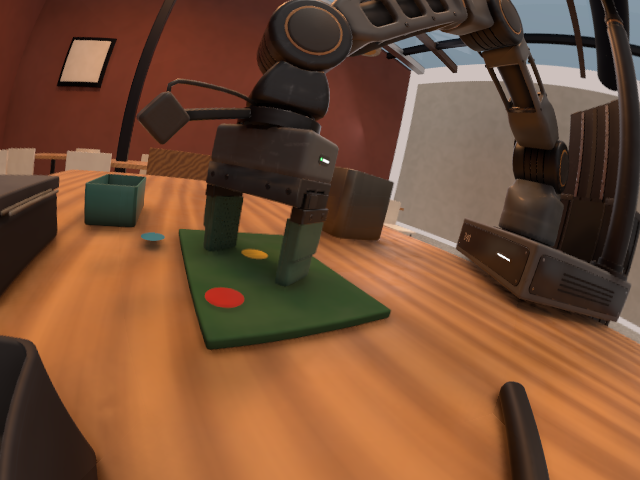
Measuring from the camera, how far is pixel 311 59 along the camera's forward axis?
0.512 ft

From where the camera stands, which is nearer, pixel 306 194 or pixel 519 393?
pixel 519 393

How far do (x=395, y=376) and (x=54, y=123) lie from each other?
5.221 meters

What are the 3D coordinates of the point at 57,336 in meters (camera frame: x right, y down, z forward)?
(-0.133, 0.049, 0.074)

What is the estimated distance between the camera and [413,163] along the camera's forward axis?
8.521 meters

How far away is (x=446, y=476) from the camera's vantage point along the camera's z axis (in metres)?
0.062

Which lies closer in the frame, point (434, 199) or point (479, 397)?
point (479, 397)

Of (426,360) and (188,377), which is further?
(426,360)

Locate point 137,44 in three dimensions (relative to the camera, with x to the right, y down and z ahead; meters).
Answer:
(-3.021, -3.236, 2.574)

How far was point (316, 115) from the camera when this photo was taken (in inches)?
7.15

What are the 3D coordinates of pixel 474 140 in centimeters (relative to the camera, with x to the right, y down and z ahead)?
(480.1, -309.2, 654.4)

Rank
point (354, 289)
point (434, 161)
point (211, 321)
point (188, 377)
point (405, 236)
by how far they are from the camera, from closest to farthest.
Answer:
point (188, 377) → point (211, 321) → point (354, 289) → point (405, 236) → point (434, 161)

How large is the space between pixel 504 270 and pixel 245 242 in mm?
370

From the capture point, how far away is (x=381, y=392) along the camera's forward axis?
112 mm

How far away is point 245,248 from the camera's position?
0.257 meters

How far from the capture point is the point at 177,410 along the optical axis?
2.90 inches

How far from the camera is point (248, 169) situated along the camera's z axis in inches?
7.19

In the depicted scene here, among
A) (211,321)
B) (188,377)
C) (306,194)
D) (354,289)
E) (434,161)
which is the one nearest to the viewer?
(188,377)

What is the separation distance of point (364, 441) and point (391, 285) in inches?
7.91

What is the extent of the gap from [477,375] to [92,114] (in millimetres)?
4988

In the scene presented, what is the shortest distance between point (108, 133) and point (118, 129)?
0.623 feet

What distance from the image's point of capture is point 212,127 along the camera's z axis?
3892 millimetres

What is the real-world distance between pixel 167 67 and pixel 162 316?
15.764ft
